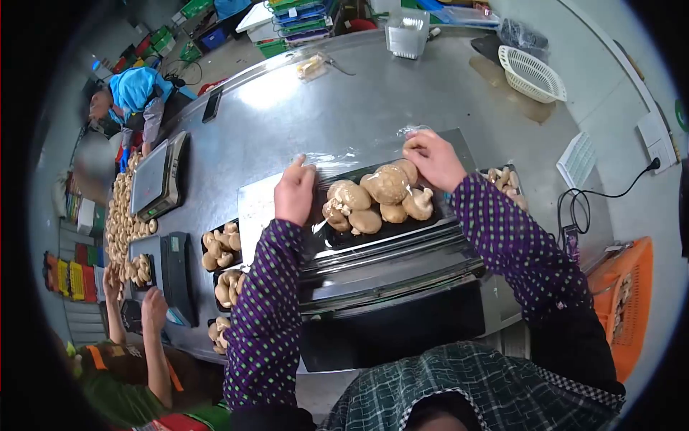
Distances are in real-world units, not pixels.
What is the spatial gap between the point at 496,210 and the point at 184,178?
3.225 feet

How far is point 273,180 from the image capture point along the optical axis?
0.432 metres

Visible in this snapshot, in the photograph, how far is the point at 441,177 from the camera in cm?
32.9

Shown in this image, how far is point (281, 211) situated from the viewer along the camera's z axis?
0.323m

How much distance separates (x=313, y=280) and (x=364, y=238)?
11.9 centimetres

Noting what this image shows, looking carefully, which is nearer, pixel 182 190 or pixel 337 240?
pixel 337 240

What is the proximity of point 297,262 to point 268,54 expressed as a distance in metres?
2.444

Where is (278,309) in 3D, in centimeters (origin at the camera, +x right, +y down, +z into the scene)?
(-12.8, 15.3, 29.1)

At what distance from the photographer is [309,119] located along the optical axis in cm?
64.8

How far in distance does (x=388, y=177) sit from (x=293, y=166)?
0.164 metres

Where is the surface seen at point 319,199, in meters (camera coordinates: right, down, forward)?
(-0.075, -0.017, 0.377)

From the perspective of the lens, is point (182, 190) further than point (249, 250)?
Yes

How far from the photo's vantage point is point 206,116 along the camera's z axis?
0.718 metres

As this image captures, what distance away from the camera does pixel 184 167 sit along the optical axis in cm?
65.7

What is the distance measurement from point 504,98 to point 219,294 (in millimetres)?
1117

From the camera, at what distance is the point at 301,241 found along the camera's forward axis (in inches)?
12.64

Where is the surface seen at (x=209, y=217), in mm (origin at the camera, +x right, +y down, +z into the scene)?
(-520, 28, 614)

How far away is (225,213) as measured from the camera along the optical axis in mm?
604

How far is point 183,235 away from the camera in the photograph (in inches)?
23.59

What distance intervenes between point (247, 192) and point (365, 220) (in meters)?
0.269

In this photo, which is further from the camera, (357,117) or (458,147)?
(357,117)
